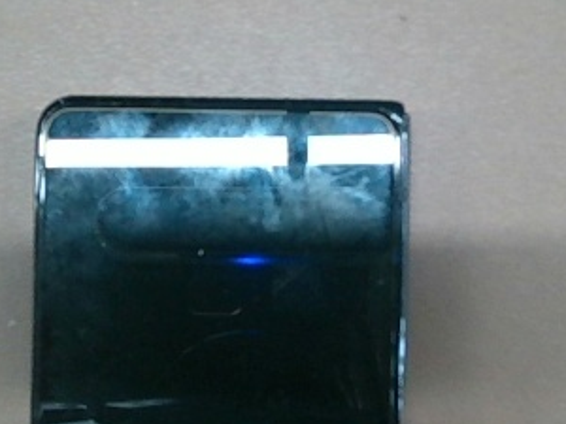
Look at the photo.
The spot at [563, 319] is 0.0 cm above the floor.
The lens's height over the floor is 14.8 cm.
